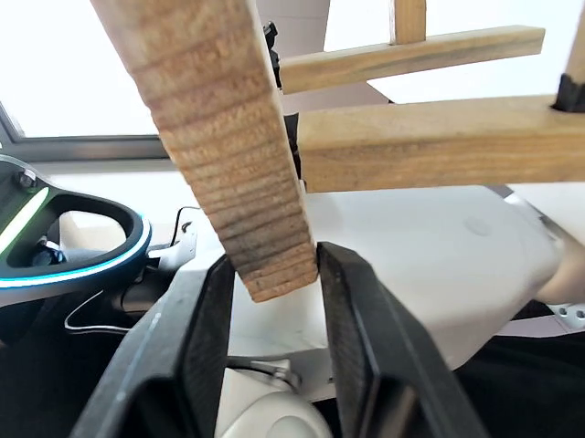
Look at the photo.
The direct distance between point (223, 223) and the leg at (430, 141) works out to 6 cm.
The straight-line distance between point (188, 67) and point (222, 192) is 3 cm.
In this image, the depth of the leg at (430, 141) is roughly 8 cm.
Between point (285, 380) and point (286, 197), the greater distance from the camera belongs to point (285, 380).
